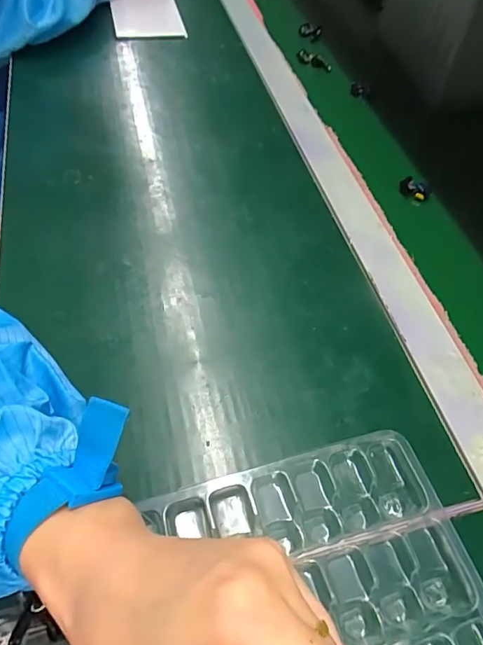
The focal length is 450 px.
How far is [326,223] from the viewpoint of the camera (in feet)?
1.399

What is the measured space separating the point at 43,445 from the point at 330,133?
0.446m

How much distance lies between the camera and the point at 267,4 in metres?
0.776

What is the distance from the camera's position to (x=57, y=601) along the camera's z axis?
172 millimetres

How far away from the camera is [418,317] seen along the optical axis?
0.360m

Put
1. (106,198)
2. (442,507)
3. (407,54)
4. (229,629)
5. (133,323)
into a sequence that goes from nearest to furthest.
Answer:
(229,629) → (442,507) → (133,323) → (106,198) → (407,54)

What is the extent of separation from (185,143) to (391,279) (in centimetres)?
26.5

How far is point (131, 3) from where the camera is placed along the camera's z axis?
61.7 centimetres

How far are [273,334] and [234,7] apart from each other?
564mm

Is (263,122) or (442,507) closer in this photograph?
(442,507)

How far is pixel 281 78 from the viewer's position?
0.587 m

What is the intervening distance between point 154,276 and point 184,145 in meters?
0.192

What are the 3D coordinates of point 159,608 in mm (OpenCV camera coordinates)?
(-27, 94, 148)

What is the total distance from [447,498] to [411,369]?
0.093 metres

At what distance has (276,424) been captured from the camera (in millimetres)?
303

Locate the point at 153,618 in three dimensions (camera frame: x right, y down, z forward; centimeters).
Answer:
(-2.9, 9.7, 14.7)

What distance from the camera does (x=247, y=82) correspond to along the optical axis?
0.541 m

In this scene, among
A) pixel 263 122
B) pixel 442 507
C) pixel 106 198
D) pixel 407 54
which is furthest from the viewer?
pixel 407 54

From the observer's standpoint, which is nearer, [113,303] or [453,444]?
[453,444]

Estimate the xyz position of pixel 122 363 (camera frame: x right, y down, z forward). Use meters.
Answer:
(-0.086, 0.029, 0.328)

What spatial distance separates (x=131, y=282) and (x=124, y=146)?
172 millimetres

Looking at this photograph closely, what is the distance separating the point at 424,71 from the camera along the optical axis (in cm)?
55.5

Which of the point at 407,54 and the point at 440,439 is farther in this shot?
the point at 407,54
